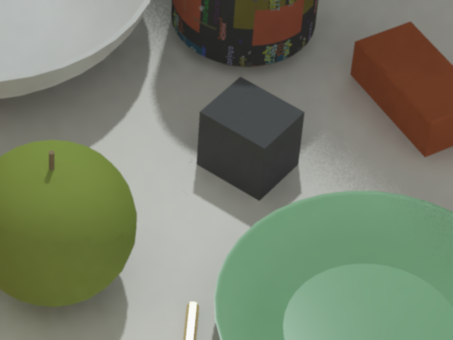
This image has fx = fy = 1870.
Input: If I'm looking through this camera, how far away is the spot at pixel 376,292 (inches)? Just the number.
Output: 34.7
Input: what is distance of the block at 408,84 to the camera
[inches] Just the number.
Output: 37.5
Input: Check: the spot at pixel 398,221 nearer than 20 inches to camera? Answer yes or no.
Output: no
Input: Estimate the distance from the camera to the spot at pixel 196,229. [inches] Just the number.
Output: 35.8
